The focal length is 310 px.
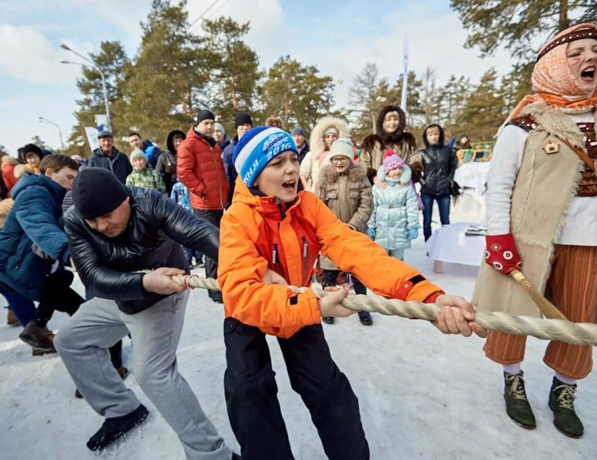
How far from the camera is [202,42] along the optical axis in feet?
72.5

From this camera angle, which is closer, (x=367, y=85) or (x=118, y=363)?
(x=118, y=363)

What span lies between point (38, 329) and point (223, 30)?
1008 inches

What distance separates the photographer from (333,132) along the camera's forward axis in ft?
15.3

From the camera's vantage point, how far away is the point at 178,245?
2.08 metres

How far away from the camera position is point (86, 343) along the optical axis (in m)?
1.90

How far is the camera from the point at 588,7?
9.32 m

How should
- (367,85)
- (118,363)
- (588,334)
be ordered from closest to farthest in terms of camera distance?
(588,334)
(118,363)
(367,85)

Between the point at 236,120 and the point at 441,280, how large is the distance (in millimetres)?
4103

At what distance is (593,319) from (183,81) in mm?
23562

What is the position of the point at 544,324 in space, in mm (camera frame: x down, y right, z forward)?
(284, 745, 930)

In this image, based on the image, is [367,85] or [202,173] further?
[367,85]

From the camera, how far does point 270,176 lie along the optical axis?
1533 mm

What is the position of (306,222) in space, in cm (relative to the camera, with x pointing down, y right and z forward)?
(-4, 4, 163)

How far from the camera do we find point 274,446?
1381 millimetres

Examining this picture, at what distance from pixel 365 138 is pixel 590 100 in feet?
10.7

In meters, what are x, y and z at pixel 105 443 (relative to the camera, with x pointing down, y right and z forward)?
(1.32, -1.19, 1.93)

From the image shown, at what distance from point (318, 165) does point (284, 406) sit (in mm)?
3297

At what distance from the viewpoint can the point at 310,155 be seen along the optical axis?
4.84 metres

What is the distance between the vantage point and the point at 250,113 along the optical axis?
22724 millimetres

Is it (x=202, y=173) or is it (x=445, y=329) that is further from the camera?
(x=202, y=173)

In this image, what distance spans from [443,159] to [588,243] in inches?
156

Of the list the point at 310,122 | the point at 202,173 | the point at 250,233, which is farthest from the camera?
the point at 310,122
